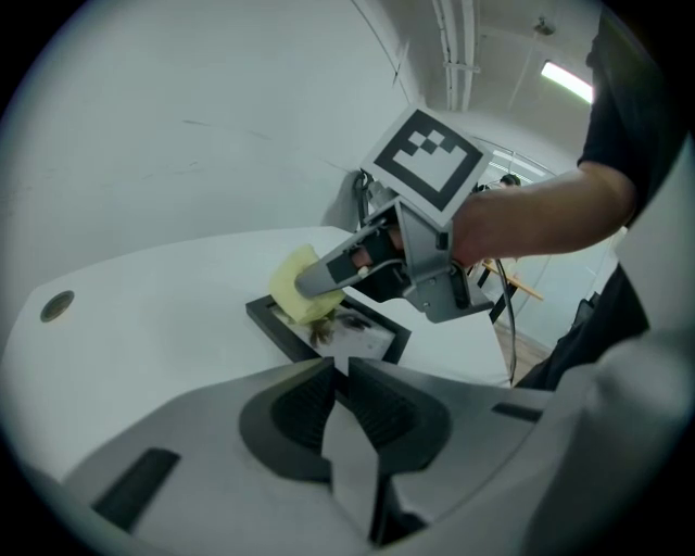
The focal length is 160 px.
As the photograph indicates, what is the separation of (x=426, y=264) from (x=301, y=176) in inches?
33.50

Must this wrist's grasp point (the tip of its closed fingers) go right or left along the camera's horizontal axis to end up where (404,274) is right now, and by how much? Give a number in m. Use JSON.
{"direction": "right", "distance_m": 0.049}

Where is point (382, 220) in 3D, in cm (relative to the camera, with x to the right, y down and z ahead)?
(2.9, -4.4, 12.3)

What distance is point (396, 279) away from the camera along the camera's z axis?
168mm

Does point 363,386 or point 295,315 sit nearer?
point 363,386

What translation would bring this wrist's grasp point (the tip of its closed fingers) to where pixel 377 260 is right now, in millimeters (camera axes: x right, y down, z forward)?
(18, -68, 23)

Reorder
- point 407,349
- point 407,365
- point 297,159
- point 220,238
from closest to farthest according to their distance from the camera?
point 407,365
point 407,349
point 220,238
point 297,159

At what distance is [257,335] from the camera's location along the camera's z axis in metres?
0.145

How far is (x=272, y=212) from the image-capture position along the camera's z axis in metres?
0.696

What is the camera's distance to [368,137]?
102.4 cm

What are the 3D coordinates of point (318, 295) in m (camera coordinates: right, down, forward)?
(-0.028, 0.019, 0.164)

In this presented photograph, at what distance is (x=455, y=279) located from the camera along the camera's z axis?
135mm

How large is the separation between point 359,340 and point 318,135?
0.976 meters

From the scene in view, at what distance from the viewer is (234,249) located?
288 mm

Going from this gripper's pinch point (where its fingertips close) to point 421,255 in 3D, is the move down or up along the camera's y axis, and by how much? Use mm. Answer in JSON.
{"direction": "up", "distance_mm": 70}

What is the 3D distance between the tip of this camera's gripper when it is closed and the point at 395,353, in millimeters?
63

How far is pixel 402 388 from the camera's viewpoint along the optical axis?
1.98 inches

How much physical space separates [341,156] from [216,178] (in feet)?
2.518

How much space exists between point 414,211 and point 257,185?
0.707m

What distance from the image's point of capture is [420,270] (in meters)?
0.119

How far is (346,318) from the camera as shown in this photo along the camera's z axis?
0.605 ft

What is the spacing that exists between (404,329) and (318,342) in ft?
0.336

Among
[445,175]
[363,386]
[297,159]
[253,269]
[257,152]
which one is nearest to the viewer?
[363,386]

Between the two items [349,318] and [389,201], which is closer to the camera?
[389,201]

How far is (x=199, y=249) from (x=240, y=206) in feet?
1.314

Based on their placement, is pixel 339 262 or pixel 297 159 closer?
pixel 339 262

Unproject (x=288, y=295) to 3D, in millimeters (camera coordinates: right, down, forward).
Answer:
(-61, 20, 168)
